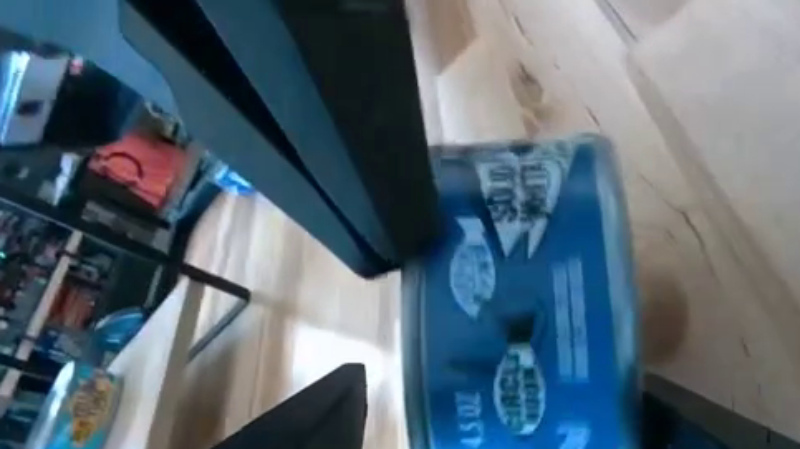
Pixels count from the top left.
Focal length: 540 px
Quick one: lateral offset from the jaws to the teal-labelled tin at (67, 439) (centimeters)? left: 26.1
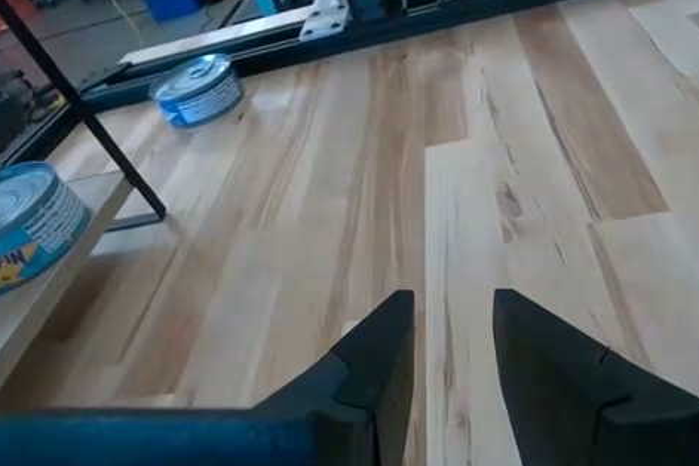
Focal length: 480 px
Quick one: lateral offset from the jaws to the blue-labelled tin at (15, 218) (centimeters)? left: 22.7
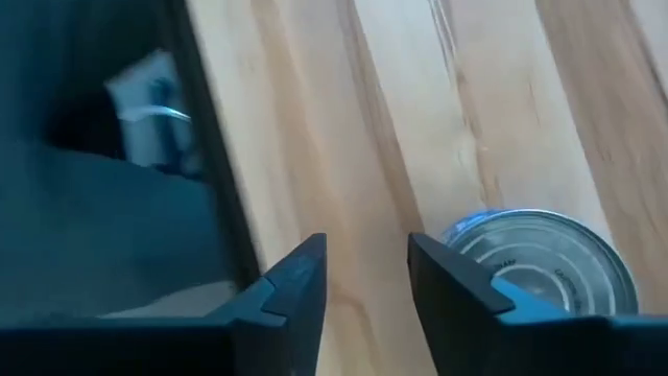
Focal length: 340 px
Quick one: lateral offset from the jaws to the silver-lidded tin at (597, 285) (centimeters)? right: 9.6
